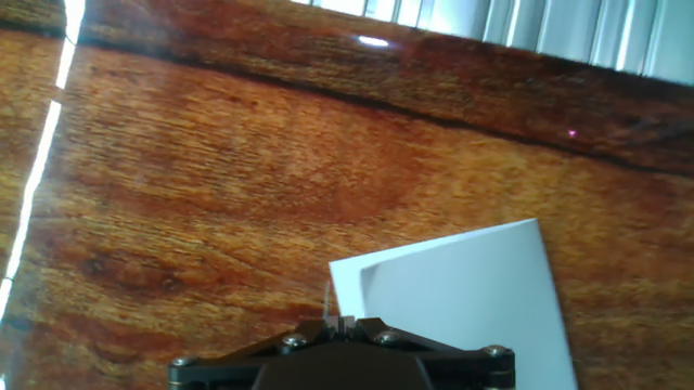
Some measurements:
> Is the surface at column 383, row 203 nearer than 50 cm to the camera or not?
yes
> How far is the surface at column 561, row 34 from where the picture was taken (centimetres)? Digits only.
35.2
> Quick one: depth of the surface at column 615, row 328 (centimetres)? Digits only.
34.7
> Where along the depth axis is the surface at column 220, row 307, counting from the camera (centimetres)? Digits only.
35.4
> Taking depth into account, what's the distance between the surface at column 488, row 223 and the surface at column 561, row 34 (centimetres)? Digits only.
14.5
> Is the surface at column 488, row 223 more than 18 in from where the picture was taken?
no
